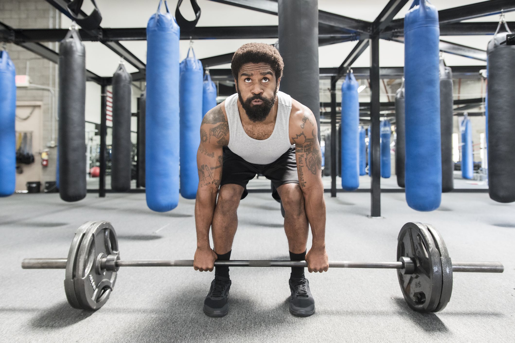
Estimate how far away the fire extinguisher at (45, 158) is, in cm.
630.1
